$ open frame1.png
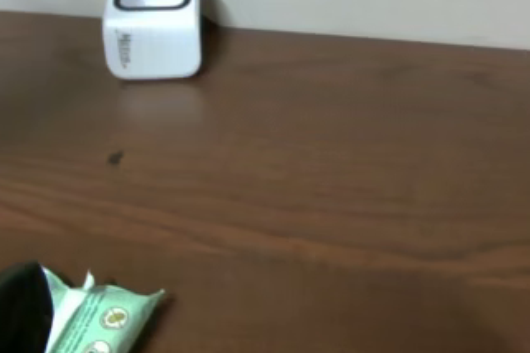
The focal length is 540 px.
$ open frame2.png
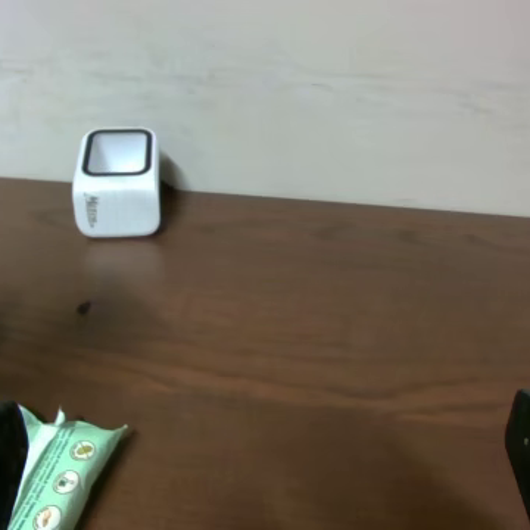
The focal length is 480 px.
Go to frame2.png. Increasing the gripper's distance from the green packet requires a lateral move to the right.
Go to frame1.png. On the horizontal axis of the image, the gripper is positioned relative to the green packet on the right.
